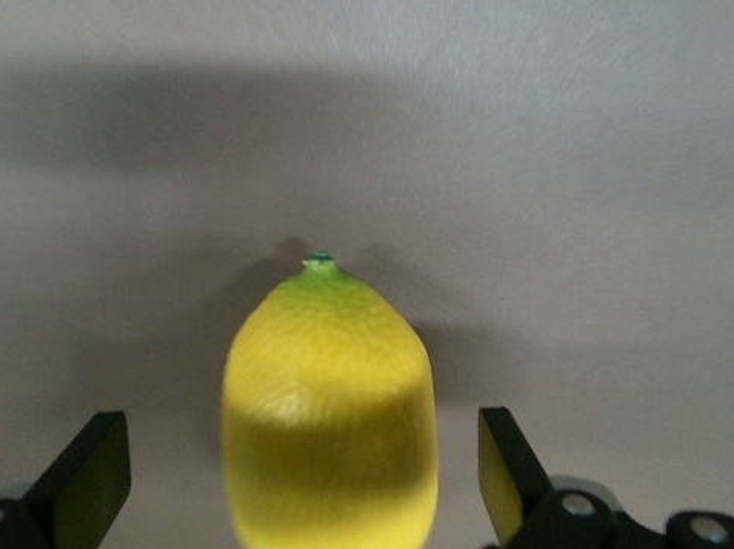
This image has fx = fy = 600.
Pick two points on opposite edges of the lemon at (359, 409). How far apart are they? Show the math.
Real size: about 5.4 cm
Edges: (222, 409), (434, 409)
Apparent size = 434 - 222 = 212 px
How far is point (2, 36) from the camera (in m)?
0.17
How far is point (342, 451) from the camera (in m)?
0.13
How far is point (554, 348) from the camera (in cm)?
19.4
